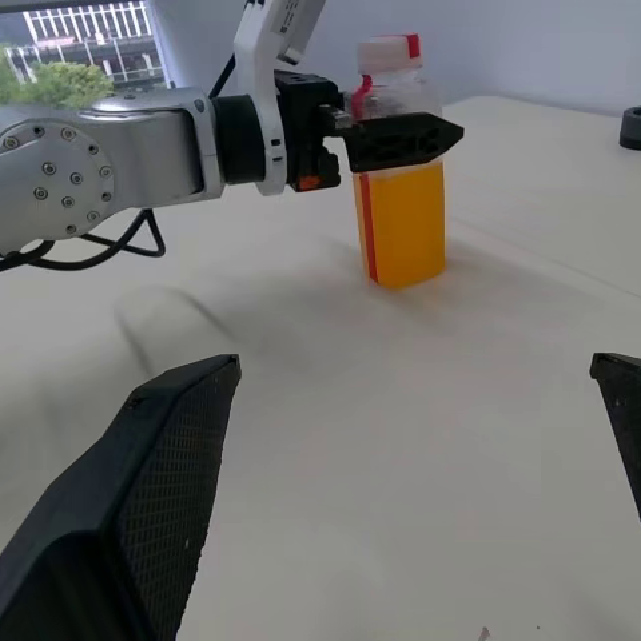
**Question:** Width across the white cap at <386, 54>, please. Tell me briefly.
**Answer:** The white cap at <386, 54> has a width of 2.0 centimeters.

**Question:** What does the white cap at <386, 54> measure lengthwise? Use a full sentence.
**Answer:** Based on the photo, the length of the white cap at <386, 54> is estimated at 3.9 centimeters.

